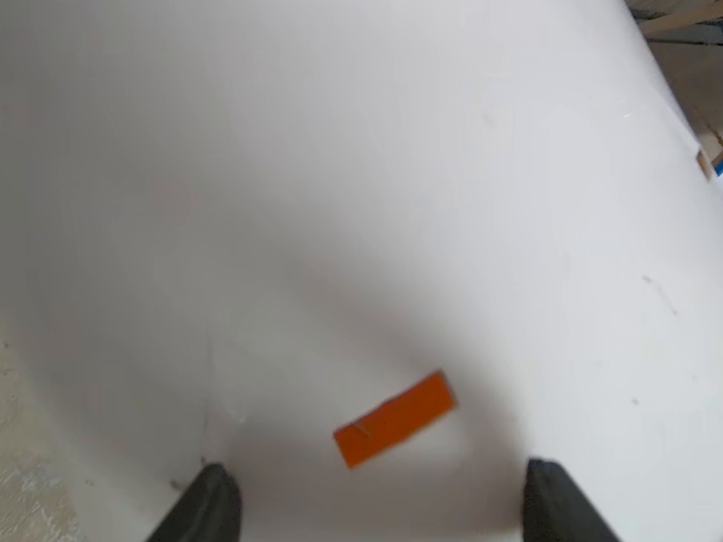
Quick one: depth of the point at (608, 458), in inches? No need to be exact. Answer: 4
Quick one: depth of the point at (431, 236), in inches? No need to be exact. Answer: 4
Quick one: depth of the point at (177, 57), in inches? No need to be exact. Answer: 4
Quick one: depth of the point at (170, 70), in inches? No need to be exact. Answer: 4
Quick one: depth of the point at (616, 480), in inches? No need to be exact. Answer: 4
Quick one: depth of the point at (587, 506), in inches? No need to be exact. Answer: 3
